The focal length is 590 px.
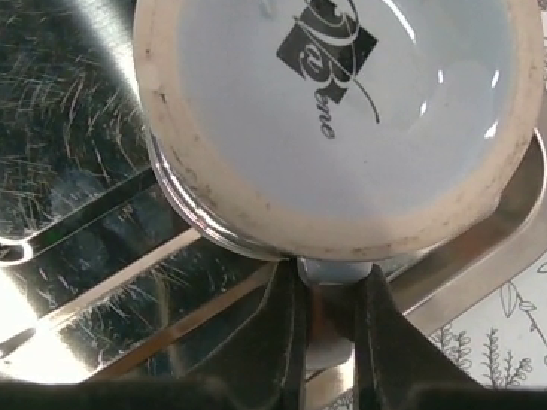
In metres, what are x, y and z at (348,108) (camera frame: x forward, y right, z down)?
(0.097, 0.013, -0.016)

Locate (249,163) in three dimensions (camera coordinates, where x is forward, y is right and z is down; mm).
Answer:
(91, -3, -6)

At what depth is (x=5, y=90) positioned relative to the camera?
7.03 inches

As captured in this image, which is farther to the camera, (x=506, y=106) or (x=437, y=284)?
(x=437, y=284)

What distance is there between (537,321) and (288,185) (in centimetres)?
14.5

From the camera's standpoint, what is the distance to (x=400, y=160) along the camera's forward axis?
0.095 m

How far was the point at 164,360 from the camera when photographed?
184mm

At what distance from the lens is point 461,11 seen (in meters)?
0.095

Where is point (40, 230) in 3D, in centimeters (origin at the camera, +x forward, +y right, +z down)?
(18.0, -6.8, 0.7)

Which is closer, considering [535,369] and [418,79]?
[418,79]

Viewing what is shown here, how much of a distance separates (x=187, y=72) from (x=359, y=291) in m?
0.058

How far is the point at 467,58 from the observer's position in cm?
9.5

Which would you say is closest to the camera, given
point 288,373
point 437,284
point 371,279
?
point 288,373

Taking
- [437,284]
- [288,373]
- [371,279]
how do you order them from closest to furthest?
1. [288,373]
2. [371,279]
3. [437,284]

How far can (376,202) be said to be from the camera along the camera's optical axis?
9.3 centimetres

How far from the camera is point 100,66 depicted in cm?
18.1

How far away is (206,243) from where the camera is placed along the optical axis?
18.5 cm

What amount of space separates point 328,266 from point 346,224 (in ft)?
0.110

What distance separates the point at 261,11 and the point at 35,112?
0.356 feet

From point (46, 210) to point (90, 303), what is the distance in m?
0.030

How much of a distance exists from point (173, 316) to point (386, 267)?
0.069 metres

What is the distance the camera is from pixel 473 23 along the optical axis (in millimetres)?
94

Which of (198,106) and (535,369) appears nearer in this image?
(198,106)
